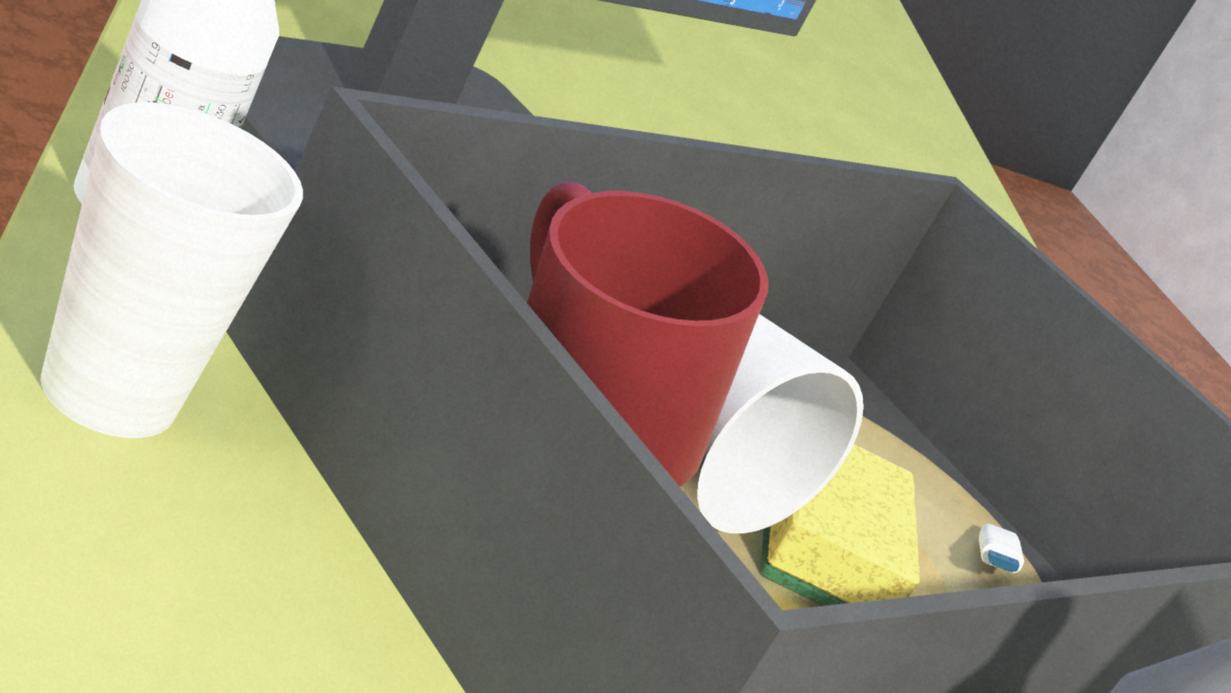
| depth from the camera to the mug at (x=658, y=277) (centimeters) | 71.1 |
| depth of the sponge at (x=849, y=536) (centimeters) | 78.4 |
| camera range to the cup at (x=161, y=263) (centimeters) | 63.4 |
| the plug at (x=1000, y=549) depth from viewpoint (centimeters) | 85.3 |
